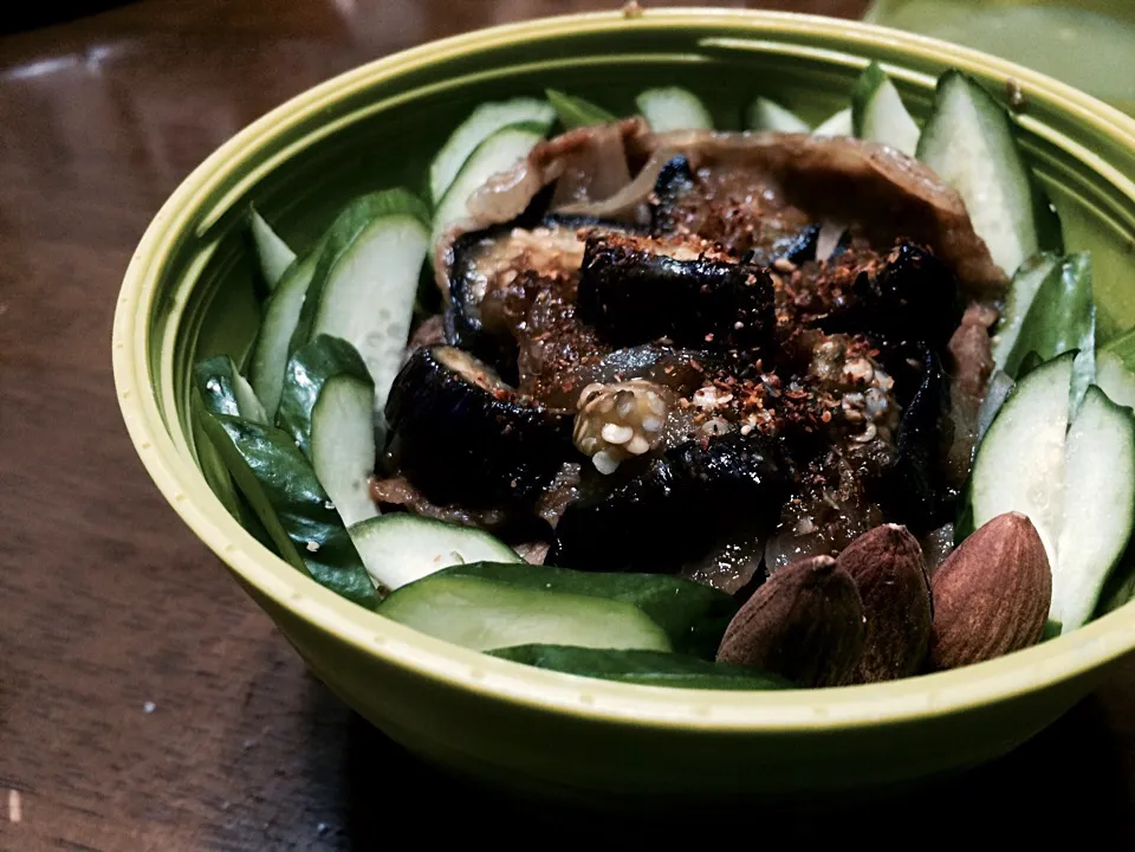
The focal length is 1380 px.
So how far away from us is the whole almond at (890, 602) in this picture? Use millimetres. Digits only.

169

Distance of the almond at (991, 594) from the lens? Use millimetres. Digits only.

174

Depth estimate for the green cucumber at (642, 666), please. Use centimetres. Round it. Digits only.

16

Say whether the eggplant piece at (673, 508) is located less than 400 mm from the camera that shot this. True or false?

true

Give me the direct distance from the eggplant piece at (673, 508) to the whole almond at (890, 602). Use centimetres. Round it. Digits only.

3

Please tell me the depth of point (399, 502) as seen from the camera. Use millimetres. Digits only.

208

